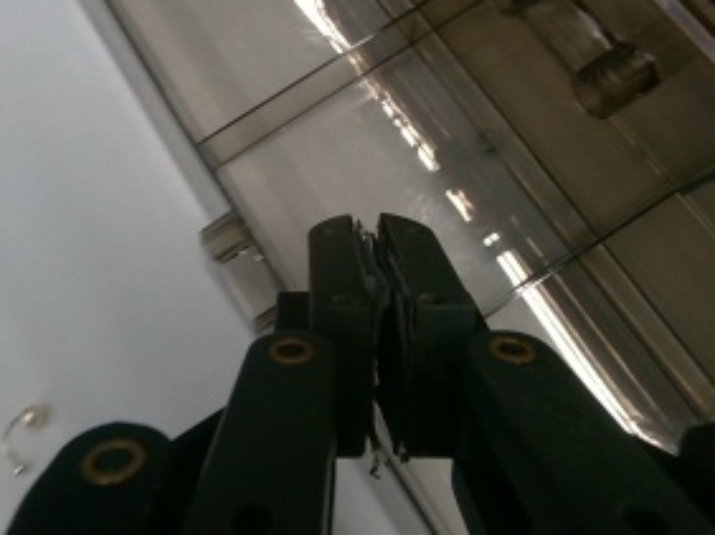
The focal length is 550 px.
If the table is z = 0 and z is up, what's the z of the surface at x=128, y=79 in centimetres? Its height is 0.0 cm.
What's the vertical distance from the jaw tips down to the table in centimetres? The tips are 3.3 cm up.
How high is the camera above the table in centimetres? The camera is at 14.4 cm.
